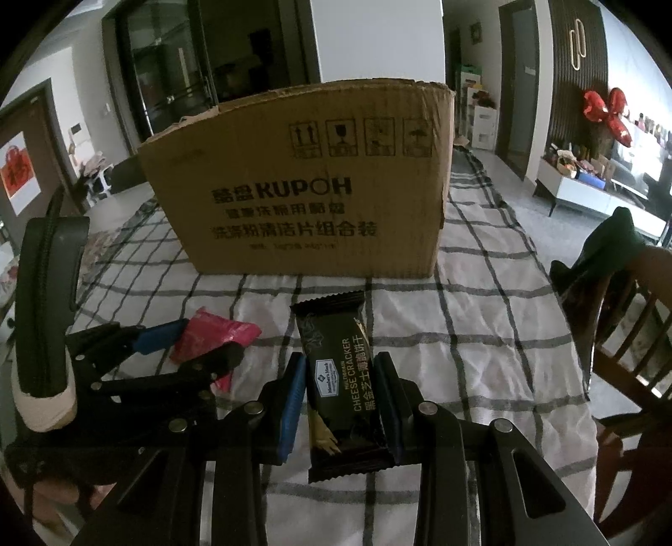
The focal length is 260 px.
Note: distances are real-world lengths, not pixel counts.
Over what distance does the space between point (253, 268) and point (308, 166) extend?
11.6 centimetres

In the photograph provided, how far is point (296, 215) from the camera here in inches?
6.91

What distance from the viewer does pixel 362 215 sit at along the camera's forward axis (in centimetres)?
16.9

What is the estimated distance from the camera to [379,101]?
0.360 ft

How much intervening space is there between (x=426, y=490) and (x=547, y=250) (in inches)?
70.96

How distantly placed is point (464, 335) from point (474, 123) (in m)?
3.433

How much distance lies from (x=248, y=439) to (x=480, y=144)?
11.886ft

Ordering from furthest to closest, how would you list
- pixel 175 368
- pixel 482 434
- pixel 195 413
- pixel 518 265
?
pixel 518 265 → pixel 175 368 → pixel 195 413 → pixel 482 434

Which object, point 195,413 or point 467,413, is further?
point 467,413

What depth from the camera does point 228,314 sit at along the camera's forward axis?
0.677 feet

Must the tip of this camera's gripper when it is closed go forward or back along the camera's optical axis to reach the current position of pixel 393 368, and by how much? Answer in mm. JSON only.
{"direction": "back", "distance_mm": 29}

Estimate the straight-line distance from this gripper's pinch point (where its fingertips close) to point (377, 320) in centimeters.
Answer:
6.6

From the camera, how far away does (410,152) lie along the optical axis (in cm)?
12.9

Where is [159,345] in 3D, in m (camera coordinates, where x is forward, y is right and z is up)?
(0.156, -0.135, -0.042)

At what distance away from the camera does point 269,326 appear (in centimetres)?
19.3

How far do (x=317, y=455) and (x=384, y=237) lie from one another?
0.474 feet

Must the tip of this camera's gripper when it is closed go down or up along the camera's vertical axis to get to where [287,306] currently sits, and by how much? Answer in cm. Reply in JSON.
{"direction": "up", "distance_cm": 2.2}

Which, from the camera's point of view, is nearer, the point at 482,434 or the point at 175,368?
the point at 482,434

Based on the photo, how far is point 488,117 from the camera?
7.470 ft

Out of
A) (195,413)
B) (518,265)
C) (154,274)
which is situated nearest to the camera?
(195,413)

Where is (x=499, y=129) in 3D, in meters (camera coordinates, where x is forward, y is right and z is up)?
(2.294, 1.965, 1.970)

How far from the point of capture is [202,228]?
0.195 metres

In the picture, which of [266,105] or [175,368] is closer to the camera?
[266,105]

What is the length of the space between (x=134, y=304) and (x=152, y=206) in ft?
1.095

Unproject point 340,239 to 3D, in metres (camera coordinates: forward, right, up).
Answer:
(0.188, 0.000, 0.036)

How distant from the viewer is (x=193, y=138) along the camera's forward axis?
13.2cm

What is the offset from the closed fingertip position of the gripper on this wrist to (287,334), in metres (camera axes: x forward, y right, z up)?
(0.057, -0.040, 0.003)
